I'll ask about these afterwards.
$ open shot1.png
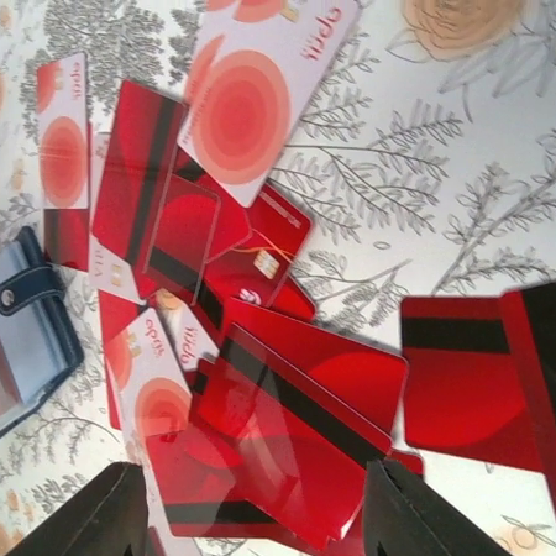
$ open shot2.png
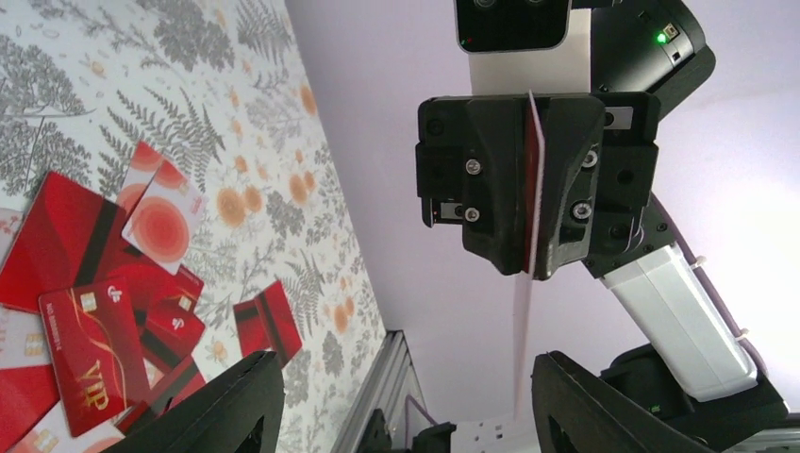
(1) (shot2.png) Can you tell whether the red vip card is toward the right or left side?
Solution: left
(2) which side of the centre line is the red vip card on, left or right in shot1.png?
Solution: right
